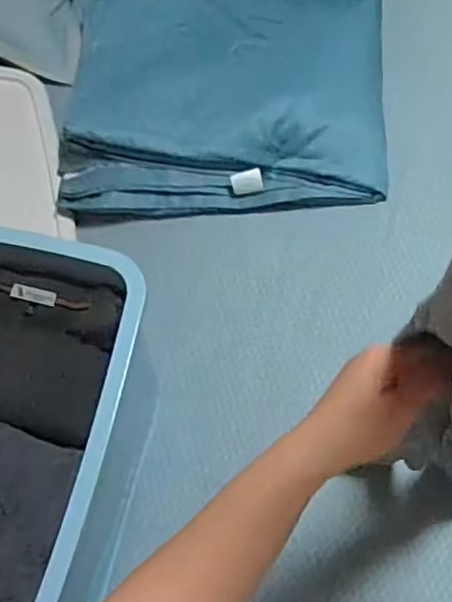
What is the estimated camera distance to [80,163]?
1130 mm

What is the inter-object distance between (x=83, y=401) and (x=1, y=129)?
64.6 cm

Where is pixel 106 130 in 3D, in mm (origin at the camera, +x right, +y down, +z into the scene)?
(-194, -277, 1092)

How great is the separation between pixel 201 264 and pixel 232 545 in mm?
805

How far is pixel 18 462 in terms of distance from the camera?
704mm

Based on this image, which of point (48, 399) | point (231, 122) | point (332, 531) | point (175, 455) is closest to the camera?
point (48, 399)

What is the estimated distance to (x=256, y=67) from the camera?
1.11 m

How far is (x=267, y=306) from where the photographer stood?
107.9 cm

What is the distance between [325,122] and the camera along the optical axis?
1070mm

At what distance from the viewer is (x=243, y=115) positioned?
108.4 centimetres

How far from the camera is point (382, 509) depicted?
34.28 inches

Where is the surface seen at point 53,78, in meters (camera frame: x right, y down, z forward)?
(-0.318, -0.409, 1.252)

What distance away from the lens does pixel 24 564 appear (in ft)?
2.16

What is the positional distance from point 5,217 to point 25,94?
27.0 centimetres

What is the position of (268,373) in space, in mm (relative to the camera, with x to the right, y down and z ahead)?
(74, 125, 1044)

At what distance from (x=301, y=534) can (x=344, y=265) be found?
47.2cm

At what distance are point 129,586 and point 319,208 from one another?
0.85 metres

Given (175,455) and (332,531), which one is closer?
(332,531)

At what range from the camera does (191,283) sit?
1106 mm

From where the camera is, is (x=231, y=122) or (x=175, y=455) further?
(x=231, y=122)

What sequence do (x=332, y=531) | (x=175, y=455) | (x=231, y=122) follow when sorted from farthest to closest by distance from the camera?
(x=231, y=122), (x=175, y=455), (x=332, y=531)

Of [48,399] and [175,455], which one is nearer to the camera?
[48,399]

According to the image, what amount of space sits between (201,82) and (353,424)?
886 mm
